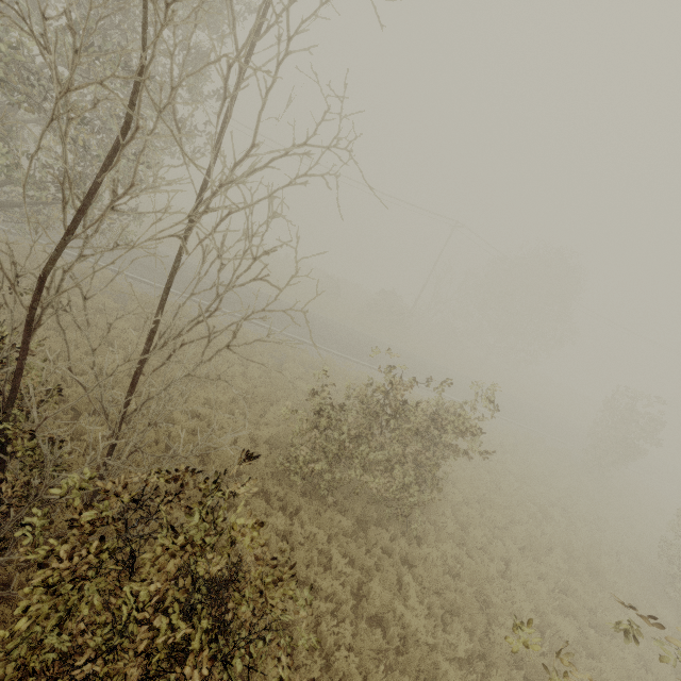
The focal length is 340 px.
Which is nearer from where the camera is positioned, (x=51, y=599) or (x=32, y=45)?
(x=51, y=599)

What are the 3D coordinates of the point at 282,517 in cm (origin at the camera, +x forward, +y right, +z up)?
(830, -141, -432)

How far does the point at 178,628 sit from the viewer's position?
288 centimetres

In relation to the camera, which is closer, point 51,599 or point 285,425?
point 51,599

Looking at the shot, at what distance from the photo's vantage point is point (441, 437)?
873 centimetres

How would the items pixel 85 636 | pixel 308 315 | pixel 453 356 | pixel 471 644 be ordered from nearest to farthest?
pixel 85 636 → pixel 471 644 → pixel 308 315 → pixel 453 356

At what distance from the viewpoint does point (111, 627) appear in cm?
352

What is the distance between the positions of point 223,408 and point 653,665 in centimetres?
1416

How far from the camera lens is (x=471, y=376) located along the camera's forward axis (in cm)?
3275

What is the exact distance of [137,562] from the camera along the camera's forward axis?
6.24 metres

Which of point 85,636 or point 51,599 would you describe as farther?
point 85,636

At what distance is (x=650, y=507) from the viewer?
2103 cm

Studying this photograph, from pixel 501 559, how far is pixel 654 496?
2042cm

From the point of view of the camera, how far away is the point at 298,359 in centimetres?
1742

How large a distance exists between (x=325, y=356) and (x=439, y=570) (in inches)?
496

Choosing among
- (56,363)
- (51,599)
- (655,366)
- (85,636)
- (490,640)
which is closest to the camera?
(51,599)

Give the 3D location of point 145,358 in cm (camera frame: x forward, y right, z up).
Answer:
(512, -294, -26)

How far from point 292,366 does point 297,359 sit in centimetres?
112

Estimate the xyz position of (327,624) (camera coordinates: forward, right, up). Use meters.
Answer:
(6.84, -0.27, -5.70)

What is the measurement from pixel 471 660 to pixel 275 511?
5.50 metres

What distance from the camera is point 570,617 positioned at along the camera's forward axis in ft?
32.6
